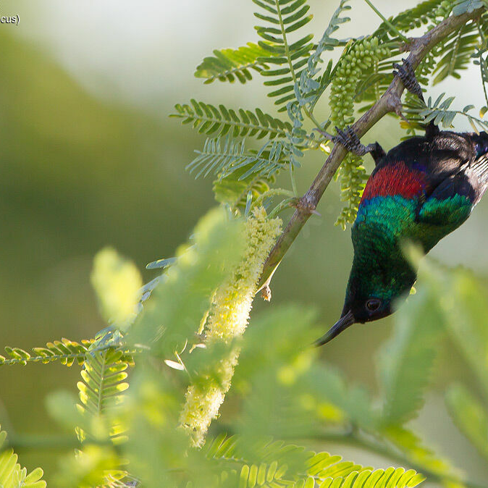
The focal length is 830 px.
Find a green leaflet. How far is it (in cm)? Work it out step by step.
Position in the image: (229, 121)
Edges: (170, 115), (290, 129)
Apparent size = √((290 - 170)² + (129 - 115)²) = 121 px
Real size ≈ 4.7 cm
Distance = focal length × real size / apparent size = 830 × 4.7 / 121 = 32.2 cm
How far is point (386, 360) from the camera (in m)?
0.16
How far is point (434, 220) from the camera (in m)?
0.39
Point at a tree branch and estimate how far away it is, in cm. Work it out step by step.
Position in the image: (361, 129)
Edges: (258, 281), (476, 9)
Apparent size = √((476 - 258)² + (281 - 9)²) = 349 px
Real size ≈ 13.0 cm
Distance = focal length × real size / apparent size = 830 × 13.0 / 349 = 30.9 cm
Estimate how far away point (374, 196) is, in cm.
37.1
